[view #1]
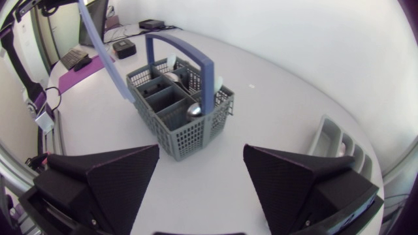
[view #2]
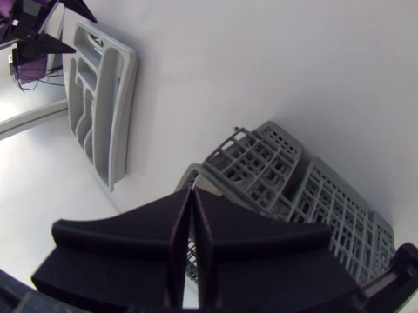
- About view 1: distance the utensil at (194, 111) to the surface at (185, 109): 5.2 centimetres
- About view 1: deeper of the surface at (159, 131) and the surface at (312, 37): the surface at (312, 37)
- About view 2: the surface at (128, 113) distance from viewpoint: 33.8 centimetres
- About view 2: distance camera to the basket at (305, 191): 13.3 centimetres
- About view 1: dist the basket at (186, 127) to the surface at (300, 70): 63.0 centimetres
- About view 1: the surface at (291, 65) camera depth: 59.5 centimetres
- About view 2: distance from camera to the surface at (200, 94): 23.9 centimetres
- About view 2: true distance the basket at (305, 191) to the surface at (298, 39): 13.3 centimetres
